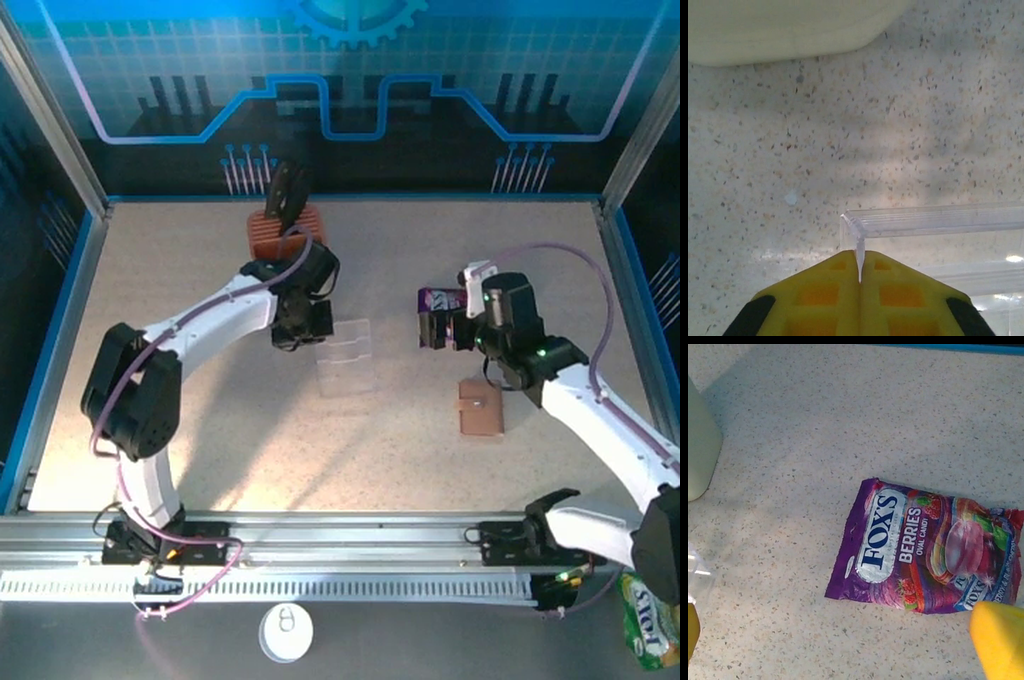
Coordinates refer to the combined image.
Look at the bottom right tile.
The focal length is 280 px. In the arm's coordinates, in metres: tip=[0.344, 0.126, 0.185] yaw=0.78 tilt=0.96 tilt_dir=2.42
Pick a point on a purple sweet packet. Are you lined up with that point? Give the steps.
Purple sweet packet: pixel (929, 555)
Going straight down, the gripper lands at: (852, 645)
Offset right in the image ≈ 0.071 m
Offset up in the image ≈ 0.066 m
Image right, in the arm's axes = (cos(yaw), sin(yaw)) = (cos(0.78), sin(0.78)) = (0.711, 0.703)
Image up, in the arm's axes = (-sin(yaw), cos(yaw)) = (-0.703, 0.711)
Move = offset right × image right + offset up × image up = 0.071 × (0.711, 0.703) + 0.066 × (-0.703, 0.711) = (0.004, 0.097) m
New position = tip + move = (0.344, 0.126) + (0.004, 0.097) = (0.348, 0.223) m
Length of the move = √(0.004² + 0.097²) = 0.097 m
Lined up (within 0.02 m)? 0.097 ≥ 0.02, so no
